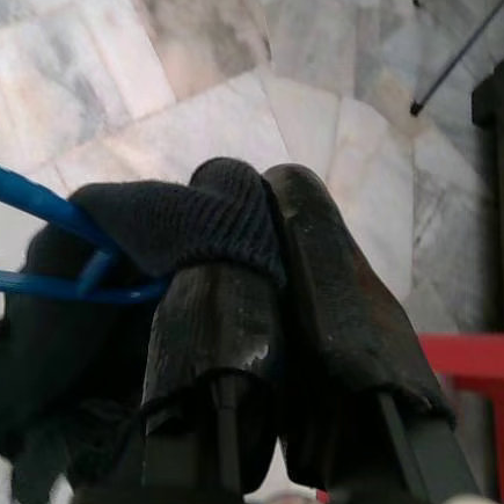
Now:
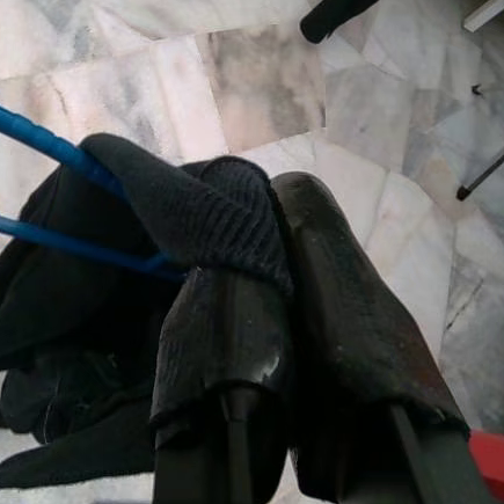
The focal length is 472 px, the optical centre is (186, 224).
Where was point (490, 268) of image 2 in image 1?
[450, 178]
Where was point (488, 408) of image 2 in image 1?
[462, 312]
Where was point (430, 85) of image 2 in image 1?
[371, 2]
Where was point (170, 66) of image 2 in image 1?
[101, 18]
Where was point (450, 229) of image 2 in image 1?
[407, 147]
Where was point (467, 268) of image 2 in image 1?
[428, 182]
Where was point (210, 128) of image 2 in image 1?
[153, 78]
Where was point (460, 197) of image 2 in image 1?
[414, 113]
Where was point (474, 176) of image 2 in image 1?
[425, 90]
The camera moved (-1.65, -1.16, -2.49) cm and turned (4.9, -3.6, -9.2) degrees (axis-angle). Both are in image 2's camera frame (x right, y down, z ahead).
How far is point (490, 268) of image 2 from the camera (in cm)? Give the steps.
In image 1: (450, 178)
Lens distortion: small
With the camera's turn undone = (450, 178) rotated by (-4.9, 3.6, 9.2) degrees = (491, 264)
Disparity in y = 264 - 268 = -4 px, too small to triangulate
Estimated depth ≈ 117.5 cm
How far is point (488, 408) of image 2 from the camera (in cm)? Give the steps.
In image 1: (462, 312)
Lens distortion: small
With the camera's turn undone = (462, 312) rotated by (-4.9, 3.6, 9.2) degrees = (488, 408)
Disparity in x = 488 - 488 = 0 px, too small to triangulate
Estimated depth ≈ 103.6 cm
